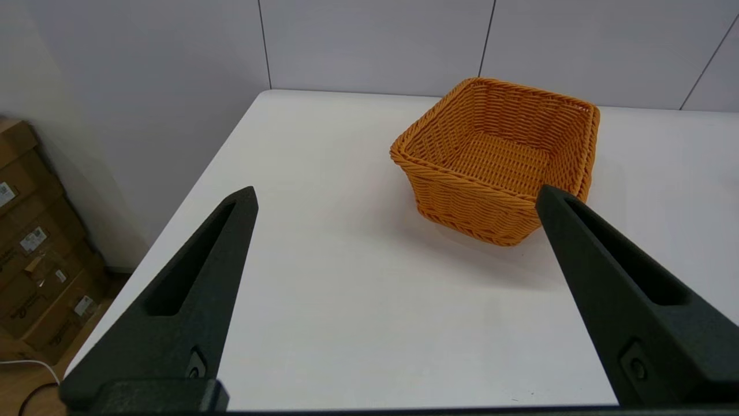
[INFO] depth order pixel column 548, row 291 vs pixel column 687, row 110 - farther: Pixel column 687, row 110.
[INFO] pixel column 277, row 196 distance to camera: 0.457 m.
[INFO] pixel column 467, row 202 depth estimate: 0.387 m.
[INFO] closest between pixel column 664, row 69 and pixel column 377, row 186: Pixel column 377, row 186.
[INFO] camera depth of pixel column 426, row 223: 0.437 m.
[INFO] Distance (pixel column 687, row 110, pixel column 426, row 223): 0.673 m.
